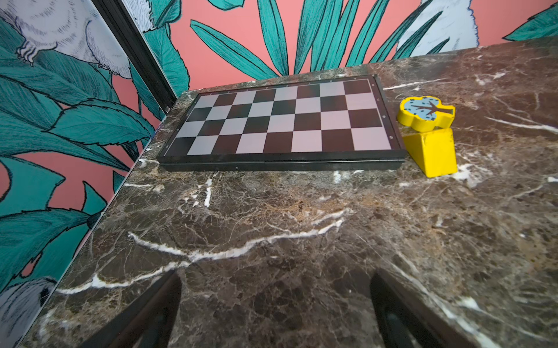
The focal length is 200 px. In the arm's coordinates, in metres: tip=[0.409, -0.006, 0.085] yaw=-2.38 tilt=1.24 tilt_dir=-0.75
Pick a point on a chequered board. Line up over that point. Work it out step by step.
Chequered board: at (324, 116)
Going straight down, the gripper lands at: (292, 311)
Error right in the image ≈ 0.054 m
Error up in the image ≈ 0.177 m
Image right, in the arm's axes = (cos(yaw), sin(yaw)) = (cos(-2.38), sin(-2.38)) = (-0.724, -0.690)
Image up, in the arm's axes = (-sin(yaw), cos(yaw)) = (0.690, -0.724)
Move = error right × image right + error up × image up = 0.054 × (-0.724, -0.690) + 0.177 × (0.690, -0.724) = (0.083, -0.165) m
Target = tip + move = (0.409, -0.006) + (0.083, -0.165) = (0.492, -0.171) m
Length of the move = √(0.083² + (-0.165)²) = 0.185 m
Lined up before moving (within 0.02 m)? 0.185 ≥ 0.02, so no
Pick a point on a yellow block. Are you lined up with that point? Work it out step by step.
Yellow block: at (431, 146)
Going straight down, the gripper lands at: (292, 311)
Error right in the image ≈ 0.146 m
Error up in the image ≈ 0.116 m
Image right, in the arm's axes = (cos(yaw), sin(yaw)) = (cos(-2.38), sin(-2.38)) = (-0.724, -0.690)
Image up, in the arm's axes = (-sin(yaw), cos(yaw)) = (0.690, -0.724)
Move = error right × image right + error up × image up = 0.146 × (-0.724, -0.690) + 0.116 × (0.690, -0.724) = (-0.026, -0.185) m
Target = tip + move = (0.409, -0.006) + (-0.026, -0.185) = (0.383, -0.191) m
Length of the move = √((-0.026)² + (-0.185)²) = 0.187 m
Lined up (within 0.02 m)? 0.187 ≥ 0.02, so no
